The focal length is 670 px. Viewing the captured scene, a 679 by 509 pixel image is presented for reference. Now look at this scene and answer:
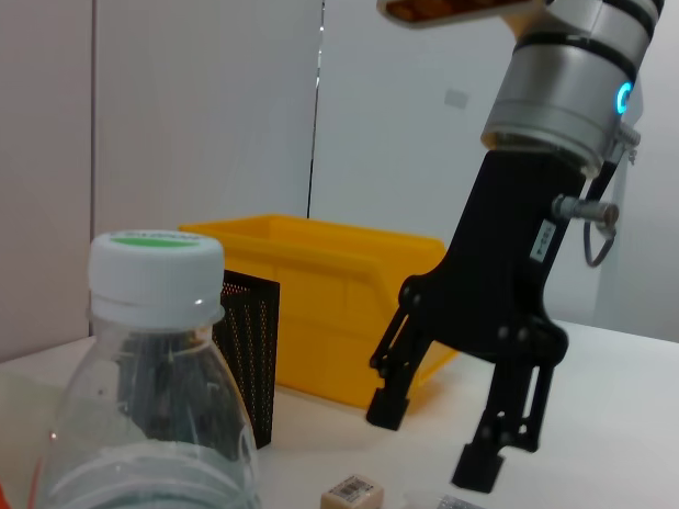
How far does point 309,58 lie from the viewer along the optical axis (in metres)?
0.906

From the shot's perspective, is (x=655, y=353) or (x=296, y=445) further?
(x=655, y=353)

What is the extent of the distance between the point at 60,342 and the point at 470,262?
1.426ft

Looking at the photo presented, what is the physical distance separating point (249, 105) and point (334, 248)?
0.260 metres

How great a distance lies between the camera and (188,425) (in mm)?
162

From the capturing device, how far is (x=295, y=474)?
412mm

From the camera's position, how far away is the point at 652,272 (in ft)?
8.048

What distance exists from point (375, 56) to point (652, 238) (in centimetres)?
188.3

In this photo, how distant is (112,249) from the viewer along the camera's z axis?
15.2 cm

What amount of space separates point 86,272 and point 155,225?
9.6cm

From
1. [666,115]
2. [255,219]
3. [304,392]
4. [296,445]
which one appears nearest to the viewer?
[296,445]

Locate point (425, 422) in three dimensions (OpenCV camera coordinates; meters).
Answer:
(0.064, 0.126, 0.502)

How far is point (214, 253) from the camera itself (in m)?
0.160

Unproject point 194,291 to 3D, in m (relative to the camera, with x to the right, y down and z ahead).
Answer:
(-0.034, 0.009, 0.155)

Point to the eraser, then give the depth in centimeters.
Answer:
(351, 497), 36.6 centimeters

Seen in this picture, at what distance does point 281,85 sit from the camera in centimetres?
85.3

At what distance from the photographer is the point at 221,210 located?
0.781m

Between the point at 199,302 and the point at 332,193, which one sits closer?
the point at 199,302
